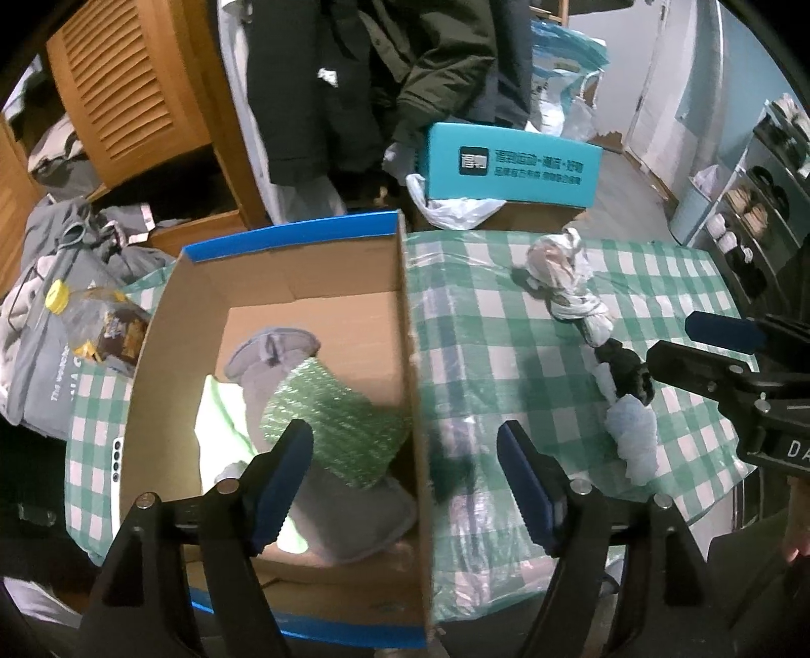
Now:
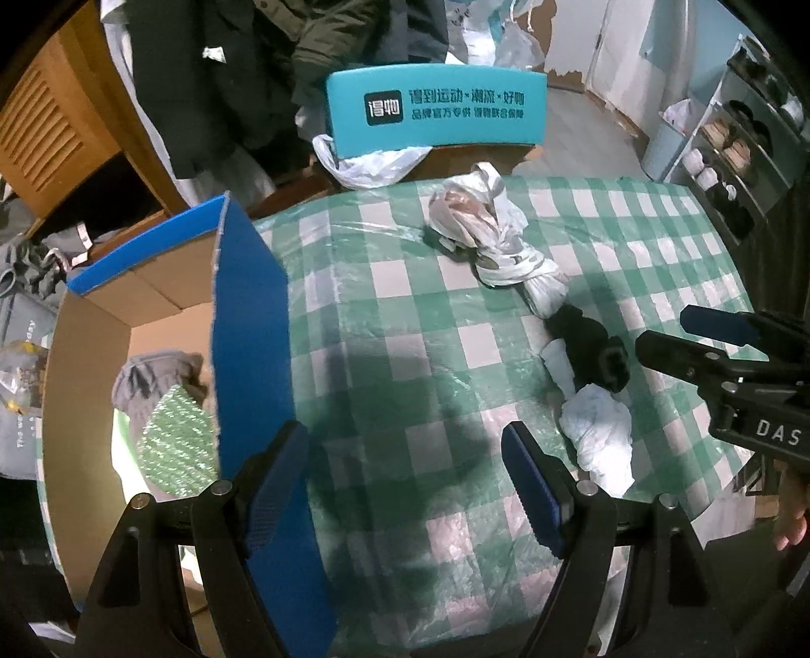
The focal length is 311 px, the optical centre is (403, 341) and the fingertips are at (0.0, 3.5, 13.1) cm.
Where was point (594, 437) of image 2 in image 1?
[631, 432]
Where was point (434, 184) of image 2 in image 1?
[521, 236]
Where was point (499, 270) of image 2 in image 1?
[570, 306]
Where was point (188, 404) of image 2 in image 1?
[326, 375]
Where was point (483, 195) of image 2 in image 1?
[568, 251]
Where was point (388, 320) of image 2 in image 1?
[489, 333]
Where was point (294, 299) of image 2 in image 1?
[413, 307]
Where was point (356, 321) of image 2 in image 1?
[467, 331]
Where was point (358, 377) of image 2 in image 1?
[470, 372]
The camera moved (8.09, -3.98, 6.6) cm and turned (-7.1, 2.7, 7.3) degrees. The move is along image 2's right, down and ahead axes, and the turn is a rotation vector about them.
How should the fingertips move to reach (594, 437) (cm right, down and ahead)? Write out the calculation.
Match in image 1: (631, 432)
Lens distortion: large, but it mostly cancels out here
Without the rotation = (631, 432) rotated by (7.1, -2.7, -7.3) degrees = (611, 362)
Shift in y = 362 − 437 = -75 px
Pixels from centre = 362 − 341 = 21 px
Depth = (focal length × move down − pixels from centre × move ahead) / shift = (311 × (-3.98) − 21 × 6.6) / (-75) = (-1237.78 − 138.6) / (-75) = -1376.38 / (-75) = 18.4 cm
Right of the camera ≈ 13.6 cm
Down from the camera ≈ 6.9 cm
From the fingertips = (right, down, depth) − fingertips = (13.6, 6.9, 18.4) − (0.0, 3.5, 13.1) = (13.6, 3.4, 5.3) cm
Between the fingers? no
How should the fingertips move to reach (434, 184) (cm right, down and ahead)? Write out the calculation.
Match in image 1: (521, 236)
Lens distortion: too large to triangulate
Depth by eye ≈ 28.4 cm
Right of the camera ≈ 3.2 cm
Down from the camera ≈ -15.8 cm
From the fingertips = (right, down, depth) − fingertips = (3.2, -15.8, 28.4) − (0.0, 3.5, 13.1) = (3.2, -19.3, 15.3) cm
Between the fingers? no
